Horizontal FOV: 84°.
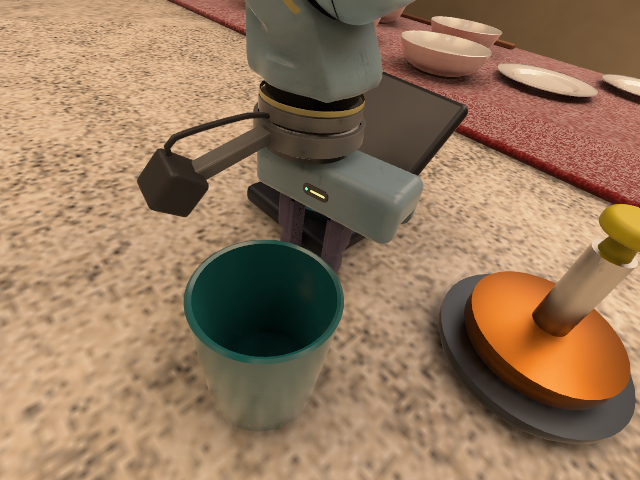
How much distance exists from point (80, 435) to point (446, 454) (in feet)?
0.62

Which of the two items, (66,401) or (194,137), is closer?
(66,401)

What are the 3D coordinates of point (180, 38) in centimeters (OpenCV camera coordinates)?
(-28.2, -40.8, 72.0)

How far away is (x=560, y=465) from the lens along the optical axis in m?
0.20

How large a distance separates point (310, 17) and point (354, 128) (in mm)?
65

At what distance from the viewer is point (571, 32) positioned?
3.48 meters

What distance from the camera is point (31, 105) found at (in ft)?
1.40

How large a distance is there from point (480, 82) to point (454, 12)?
434.6 centimetres

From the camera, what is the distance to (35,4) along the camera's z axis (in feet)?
2.53

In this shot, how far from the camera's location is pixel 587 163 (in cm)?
47.9

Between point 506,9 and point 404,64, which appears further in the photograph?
point 506,9

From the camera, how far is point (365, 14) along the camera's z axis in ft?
0.52

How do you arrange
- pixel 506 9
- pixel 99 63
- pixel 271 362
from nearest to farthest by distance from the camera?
pixel 271 362
pixel 99 63
pixel 506 9

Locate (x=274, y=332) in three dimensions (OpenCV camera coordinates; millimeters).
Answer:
(-29, 59, 226)

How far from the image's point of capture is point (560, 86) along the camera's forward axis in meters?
0.75

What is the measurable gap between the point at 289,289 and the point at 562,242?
1.002 feet

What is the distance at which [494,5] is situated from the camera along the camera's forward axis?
3846 millimetres

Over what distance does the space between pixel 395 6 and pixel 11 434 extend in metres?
0.27

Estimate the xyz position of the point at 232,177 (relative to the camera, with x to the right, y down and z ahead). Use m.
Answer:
(-0.090, -0.065, 0.368)

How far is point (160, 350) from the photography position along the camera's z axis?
0.22 meters

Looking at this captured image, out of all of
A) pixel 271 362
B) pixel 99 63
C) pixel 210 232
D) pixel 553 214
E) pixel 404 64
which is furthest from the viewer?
pixel 404 64

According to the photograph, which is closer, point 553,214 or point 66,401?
point 66,401

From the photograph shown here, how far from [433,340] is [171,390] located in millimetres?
170
